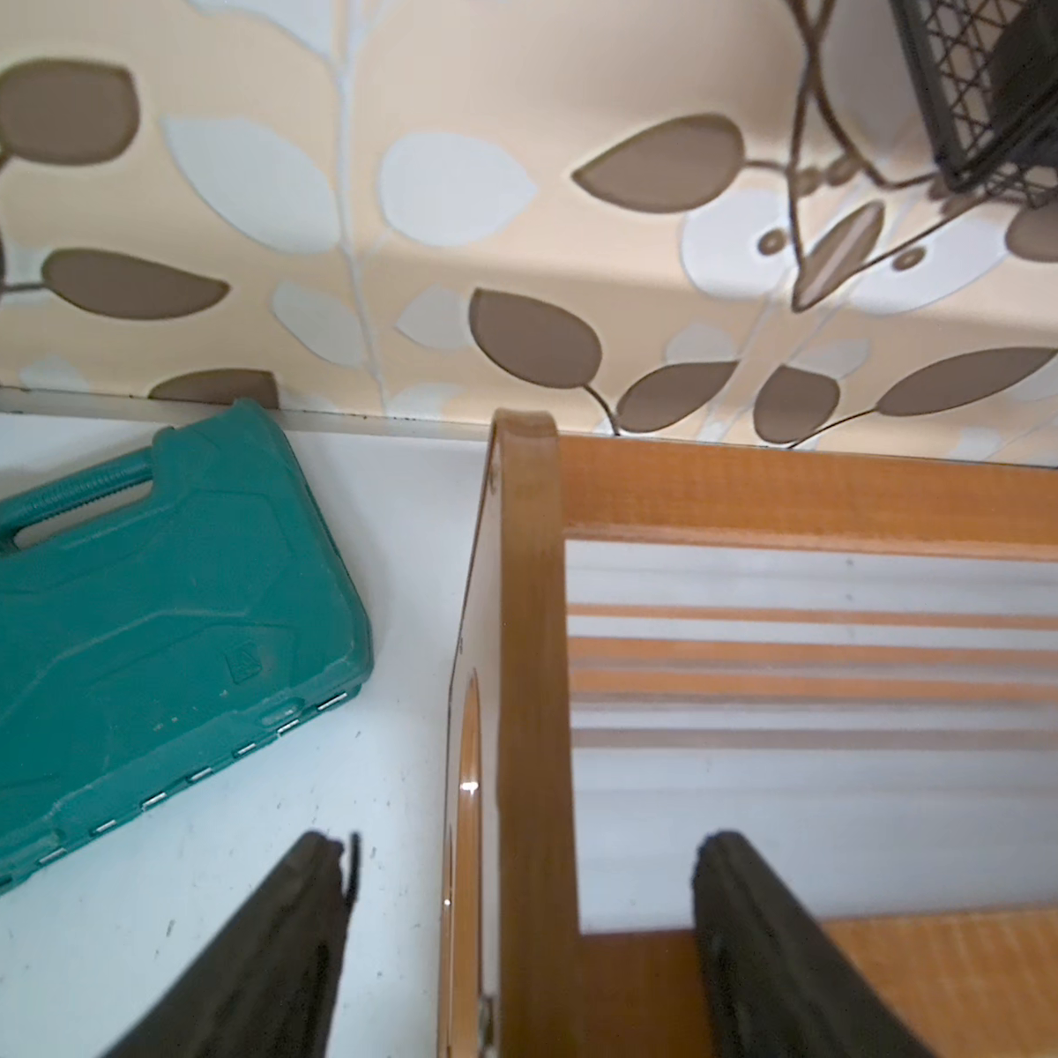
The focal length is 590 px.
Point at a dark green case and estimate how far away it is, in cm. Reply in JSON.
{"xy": [59, 677], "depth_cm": 30.7}
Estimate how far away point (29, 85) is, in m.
0.263
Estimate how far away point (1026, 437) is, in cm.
52.8
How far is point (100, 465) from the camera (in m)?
0.370
